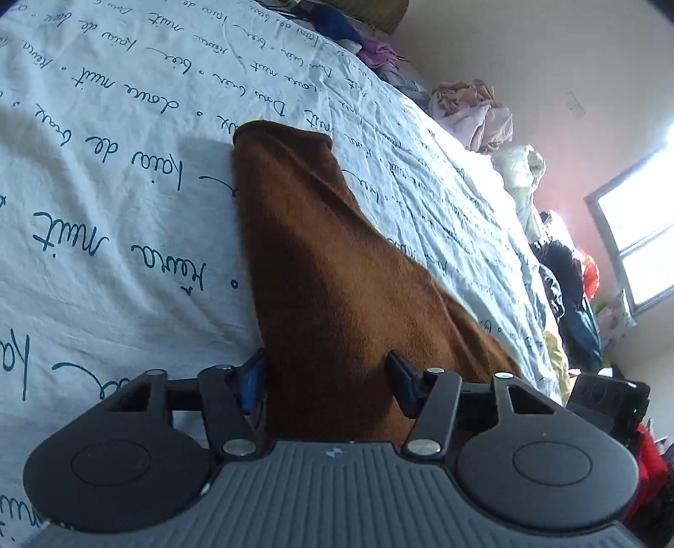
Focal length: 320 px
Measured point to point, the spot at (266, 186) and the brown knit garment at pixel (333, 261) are 62 millimetres apart.
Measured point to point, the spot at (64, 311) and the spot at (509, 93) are 2228 millimetres apart.
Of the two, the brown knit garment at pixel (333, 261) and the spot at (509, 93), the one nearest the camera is the brown knit garment at pixel (333, 261).
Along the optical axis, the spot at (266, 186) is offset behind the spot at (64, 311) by 75 millimetres.
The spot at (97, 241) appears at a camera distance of 118 millimetres.
